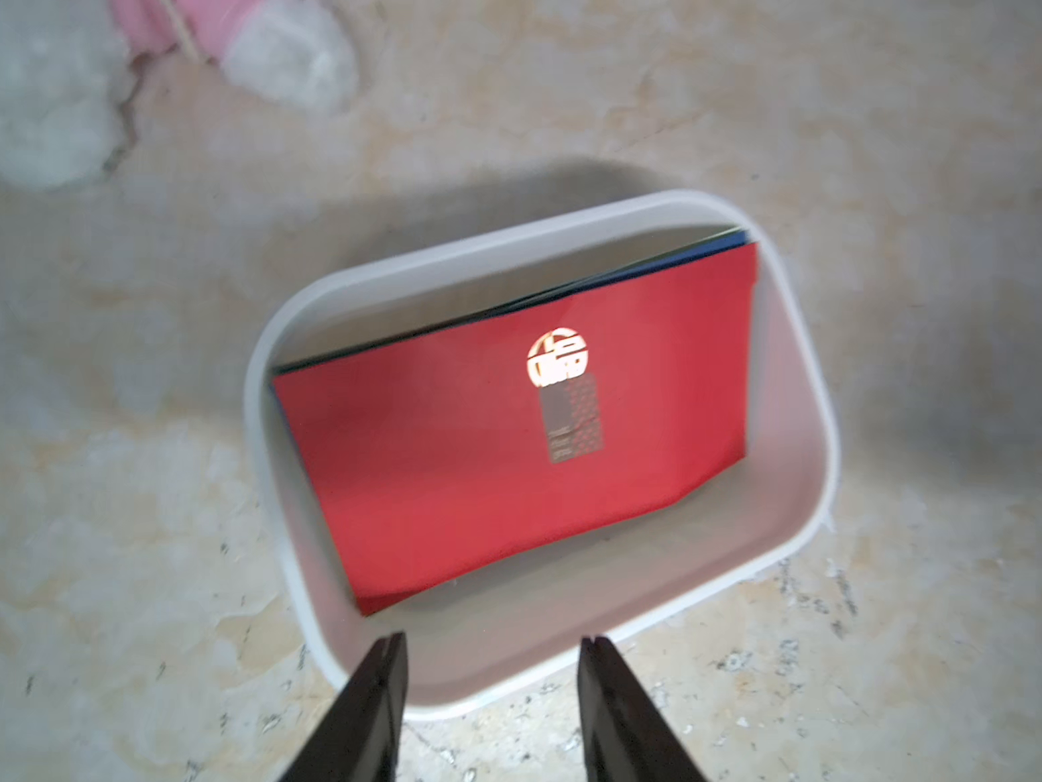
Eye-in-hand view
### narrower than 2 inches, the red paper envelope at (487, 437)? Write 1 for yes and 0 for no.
0

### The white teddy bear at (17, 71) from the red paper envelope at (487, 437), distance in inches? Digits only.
9.3

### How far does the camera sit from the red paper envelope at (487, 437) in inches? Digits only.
7.5

